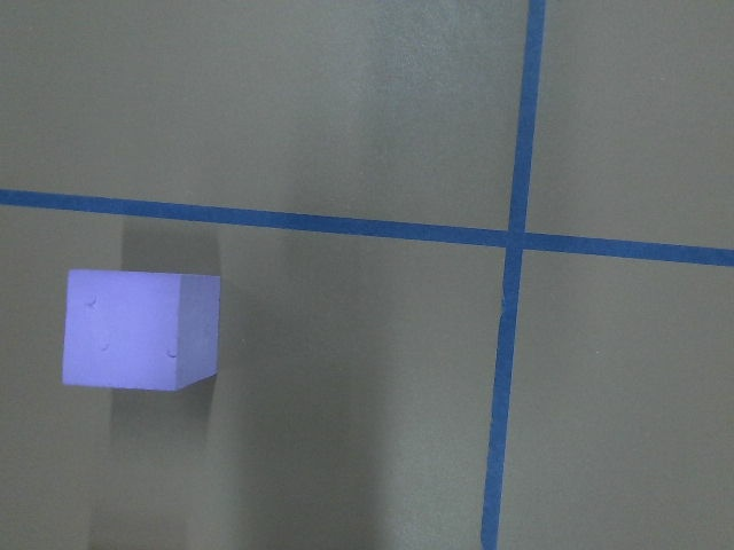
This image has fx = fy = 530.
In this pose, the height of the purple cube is 63 millimetres.
